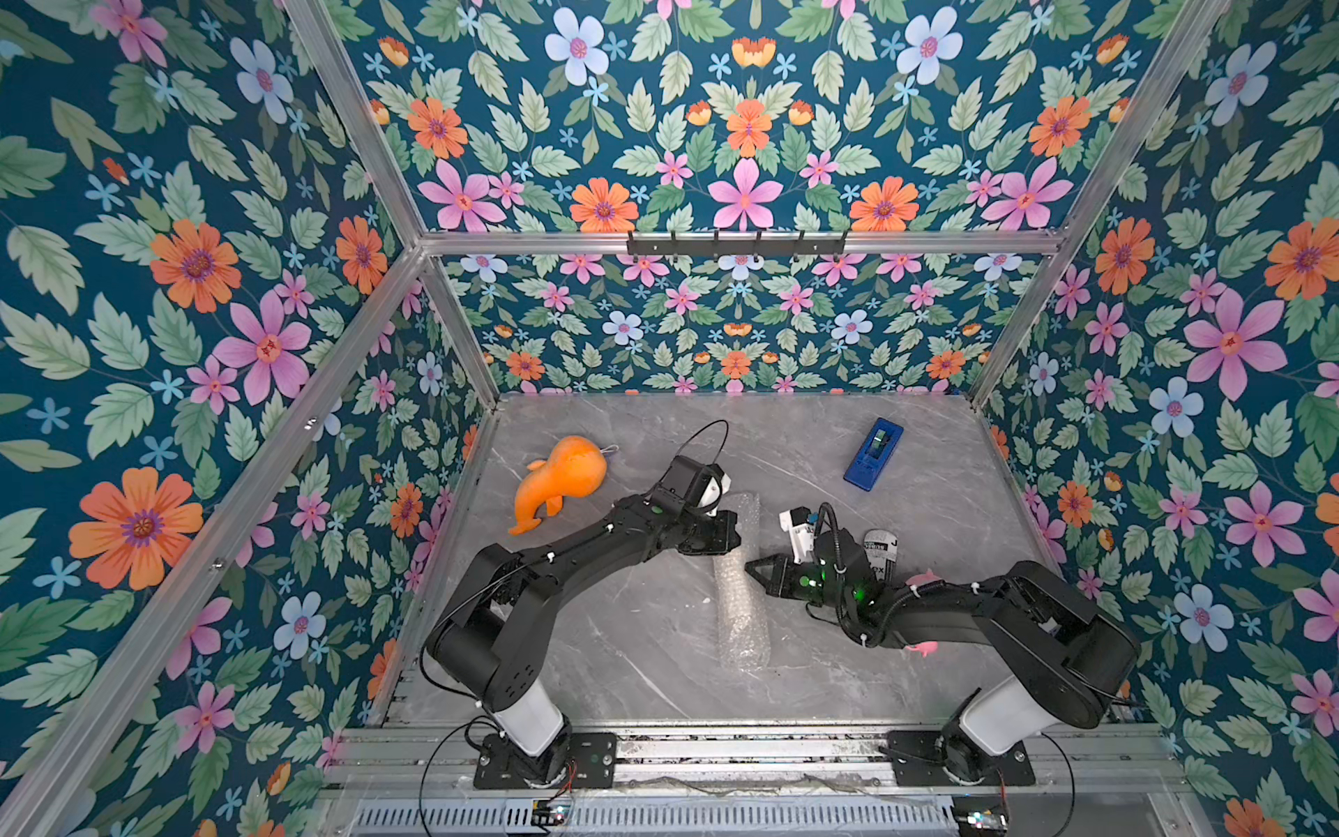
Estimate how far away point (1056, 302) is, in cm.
100.3
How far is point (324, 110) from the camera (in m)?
0.747
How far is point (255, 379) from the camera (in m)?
0.639
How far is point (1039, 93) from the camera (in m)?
0.776
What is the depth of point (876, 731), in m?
0.787
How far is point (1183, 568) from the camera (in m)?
0.744
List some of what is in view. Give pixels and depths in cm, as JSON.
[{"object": "clear bubble wrap sheet", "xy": [744, 629], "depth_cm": 81.4}, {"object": "pink alarm clock", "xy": [925, 648], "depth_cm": 84.9}, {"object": "blue tape dispenser box", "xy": [863, 471], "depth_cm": 102.5}, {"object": "american flag can", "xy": [881, 545], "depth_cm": 94.1}, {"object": "aluminium front rail", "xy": [361, 759], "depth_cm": 76.8}, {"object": "orange plush toy", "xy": [575, 466], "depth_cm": 99.9}]
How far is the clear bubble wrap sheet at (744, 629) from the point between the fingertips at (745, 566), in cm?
10.7
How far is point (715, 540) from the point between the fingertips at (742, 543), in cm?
10.3
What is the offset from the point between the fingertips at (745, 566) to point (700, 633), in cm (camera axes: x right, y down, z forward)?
-7.8, 11.7, 0.1
